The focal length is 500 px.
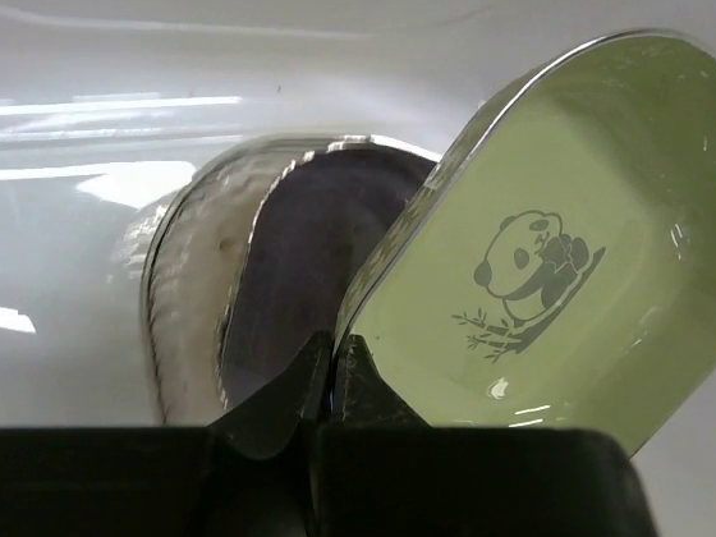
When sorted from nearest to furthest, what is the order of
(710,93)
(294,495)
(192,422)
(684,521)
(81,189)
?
(294,495), (710,93), (81,189), (192,422), (684,521)

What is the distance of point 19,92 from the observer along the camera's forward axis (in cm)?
19.5

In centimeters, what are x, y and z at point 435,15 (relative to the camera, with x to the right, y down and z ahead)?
(3.9, -12.8, 25.9)

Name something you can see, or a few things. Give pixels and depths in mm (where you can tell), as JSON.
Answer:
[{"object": "green panda plate", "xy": [570, 272], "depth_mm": 175}, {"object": "white plastic bin", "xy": [85, 54], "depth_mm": 199}, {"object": "clear plate", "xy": [182, 310]}, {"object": "purple plate", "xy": [308, 258], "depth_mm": 206}]

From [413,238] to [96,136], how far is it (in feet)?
0.487

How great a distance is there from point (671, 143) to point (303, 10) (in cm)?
16.8

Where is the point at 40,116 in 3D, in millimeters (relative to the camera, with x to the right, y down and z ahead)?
(-128, -61, 202)

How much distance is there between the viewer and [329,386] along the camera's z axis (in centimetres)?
10.2

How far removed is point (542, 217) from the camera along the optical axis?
6.45 inches

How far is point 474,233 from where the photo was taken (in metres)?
0.160

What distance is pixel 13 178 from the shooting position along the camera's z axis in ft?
0.654

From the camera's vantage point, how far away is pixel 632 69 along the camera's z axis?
0.461ft

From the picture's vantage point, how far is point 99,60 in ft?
0.663

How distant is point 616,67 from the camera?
14.0 cm

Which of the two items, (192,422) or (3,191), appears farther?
(192,422)

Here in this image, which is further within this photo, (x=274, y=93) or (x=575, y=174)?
(x=274, y=93)

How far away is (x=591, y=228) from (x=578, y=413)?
0.072 metres

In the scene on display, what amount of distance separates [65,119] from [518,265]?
188 millimetres
